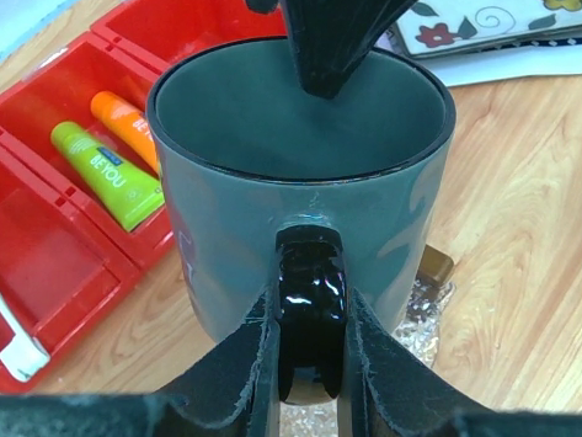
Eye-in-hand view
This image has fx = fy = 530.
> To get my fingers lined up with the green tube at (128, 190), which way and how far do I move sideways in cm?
I'd say 14.5 centimetres to the left.
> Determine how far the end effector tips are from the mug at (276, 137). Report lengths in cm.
I estimate 7.9 centimetres.
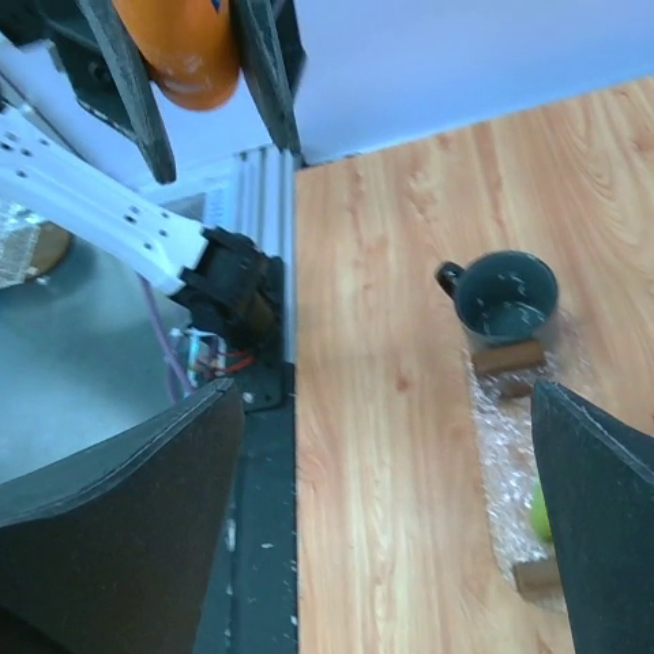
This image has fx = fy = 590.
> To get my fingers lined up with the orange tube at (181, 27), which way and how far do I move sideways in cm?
I'd say 4.2 centimetres to the left.
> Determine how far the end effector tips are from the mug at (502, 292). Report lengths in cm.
I estimate 44.4 centimetres.
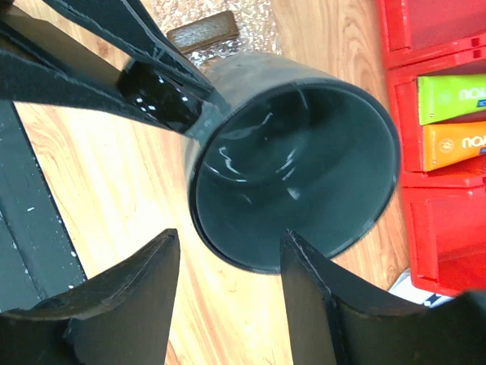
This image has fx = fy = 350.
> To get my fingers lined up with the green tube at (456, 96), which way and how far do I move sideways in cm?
I'd say 22.4 centimetres to the right.
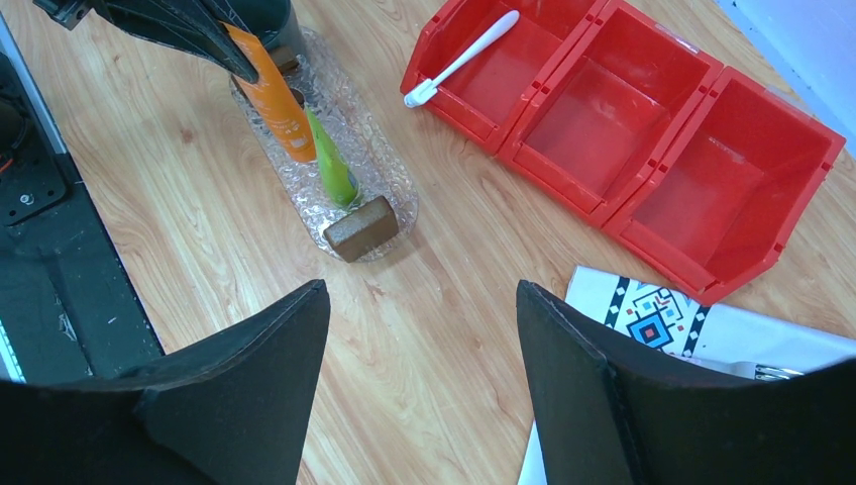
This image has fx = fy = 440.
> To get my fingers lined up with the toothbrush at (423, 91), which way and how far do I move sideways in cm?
I'd say 0.5 centimetres to the right.
